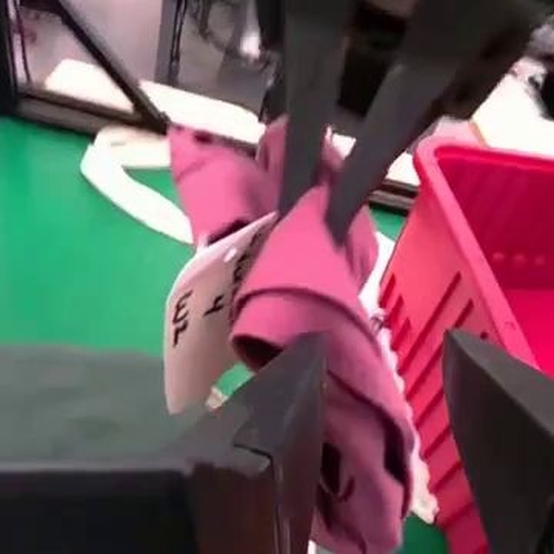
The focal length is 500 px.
The left-right offset of the white label @ x=205, y=333 with respect to the end effector is 46 millimetres left.
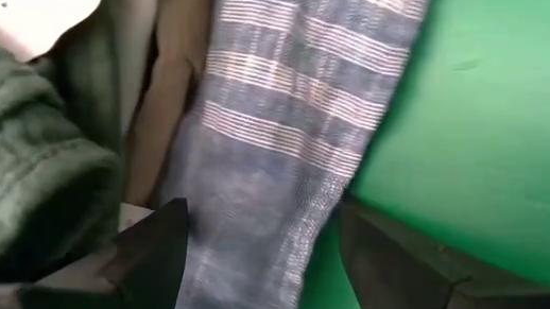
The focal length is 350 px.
The left-right offset of the striped cloth @ x=261, y=228 with respect to the end effector is 2 millimetres left.
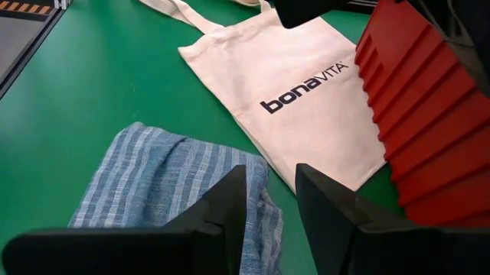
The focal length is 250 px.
The left-right offset of the tote bag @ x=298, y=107 with respect to the end effector is 71 millimetres right.
